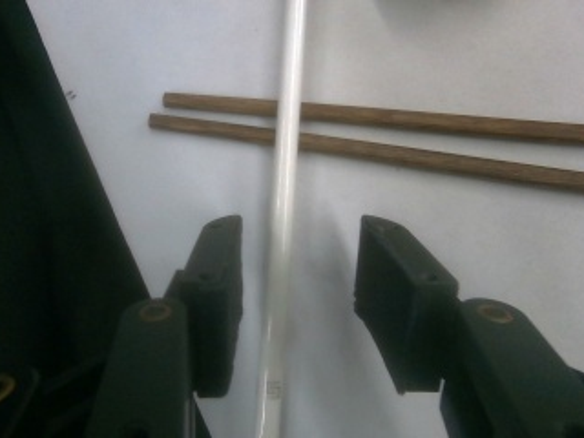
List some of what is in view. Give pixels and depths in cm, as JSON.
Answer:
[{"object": "white chopstick", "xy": [285, 183], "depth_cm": 12.2}]

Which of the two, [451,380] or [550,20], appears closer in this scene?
[451,380]

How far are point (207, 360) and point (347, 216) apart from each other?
66 mm

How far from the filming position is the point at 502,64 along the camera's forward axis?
12.7 centimetres

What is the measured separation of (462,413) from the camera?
0.06 m

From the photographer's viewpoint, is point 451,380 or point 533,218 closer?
point 451,380

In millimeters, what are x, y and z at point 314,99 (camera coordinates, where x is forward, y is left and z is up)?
(123, -7, 37)

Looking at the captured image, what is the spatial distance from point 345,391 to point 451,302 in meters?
0.07

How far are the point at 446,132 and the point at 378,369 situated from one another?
75 millimetres

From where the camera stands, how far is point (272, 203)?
0.400 ft

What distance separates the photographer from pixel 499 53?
127 millimetres

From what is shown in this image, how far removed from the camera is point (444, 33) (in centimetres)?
12.6

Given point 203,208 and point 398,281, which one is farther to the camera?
point 203,208

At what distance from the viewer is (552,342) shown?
126 mm

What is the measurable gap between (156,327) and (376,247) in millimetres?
48

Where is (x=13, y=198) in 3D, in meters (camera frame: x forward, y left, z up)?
(0.138, 0.102, 0.008)

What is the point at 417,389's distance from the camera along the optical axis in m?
0.08

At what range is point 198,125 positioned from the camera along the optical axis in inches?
4.68
